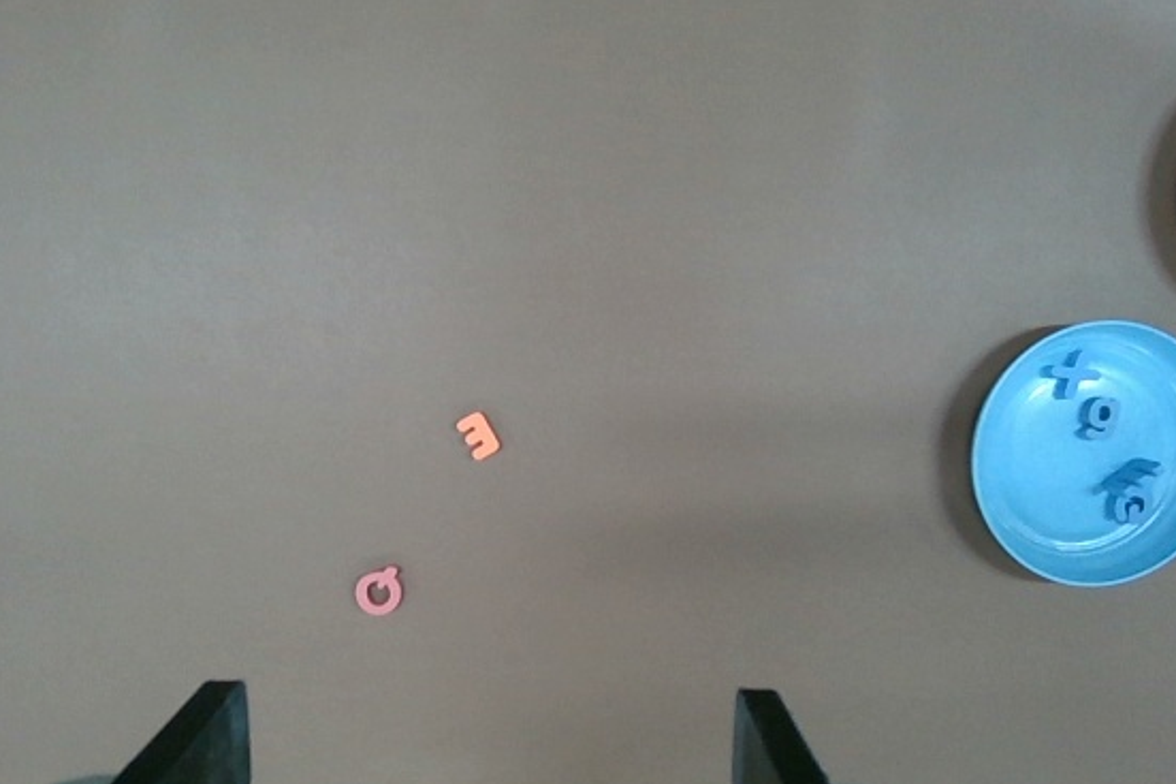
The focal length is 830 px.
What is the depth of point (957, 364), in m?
0.62
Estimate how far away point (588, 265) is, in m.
0.60
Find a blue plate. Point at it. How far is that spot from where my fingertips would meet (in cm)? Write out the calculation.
Where the fingertips would meet: at (492, 728), depth ~ 16.4 cm
Blue plate: at (1095, 464), depth ~ 62.8 cm
Forward = object depth - fingertip depth = 62.8 - 16.4 = 46.4 cm
Right of the fingertips ~ 43.2 cm
Down from the fingertips ~ -2.4 cm
Total distance = sqrt(forward**2 + right**2 + down**2) = sqrt(46.4**2 + 43.2**2 + (-2.4)**2) = 63.4 cm
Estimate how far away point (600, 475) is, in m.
0.61
